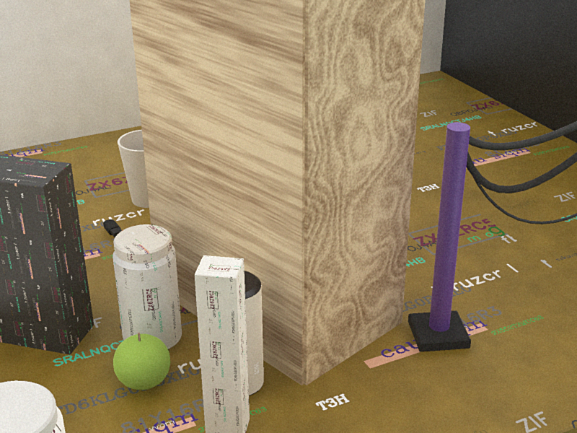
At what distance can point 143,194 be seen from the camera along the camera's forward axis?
4.225ft

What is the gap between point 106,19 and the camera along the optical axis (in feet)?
4.790

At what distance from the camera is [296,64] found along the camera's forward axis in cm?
77.5

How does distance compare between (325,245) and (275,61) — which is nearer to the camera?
(275,61)

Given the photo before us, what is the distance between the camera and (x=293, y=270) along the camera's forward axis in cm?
88.5

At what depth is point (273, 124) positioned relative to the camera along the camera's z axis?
2.712 feet

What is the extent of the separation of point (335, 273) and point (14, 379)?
0.375 m

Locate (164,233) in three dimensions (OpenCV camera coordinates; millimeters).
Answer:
(-138, 19, 961)

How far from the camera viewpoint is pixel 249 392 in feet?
3.034

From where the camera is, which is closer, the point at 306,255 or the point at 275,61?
the point at 275,61

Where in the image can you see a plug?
(112,227)

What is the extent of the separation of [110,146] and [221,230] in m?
0.602

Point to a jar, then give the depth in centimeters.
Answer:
[147, 283], 94.2 centimeters

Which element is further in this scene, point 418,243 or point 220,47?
point 418,243

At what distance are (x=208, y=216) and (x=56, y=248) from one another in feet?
0.548

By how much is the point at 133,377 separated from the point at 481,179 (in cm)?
42.3

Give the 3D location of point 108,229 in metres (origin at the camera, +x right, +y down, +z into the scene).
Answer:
(-0.254, 0.018, 1.226)

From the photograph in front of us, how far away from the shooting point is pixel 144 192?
4.217 ft

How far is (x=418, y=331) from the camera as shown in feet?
3.300
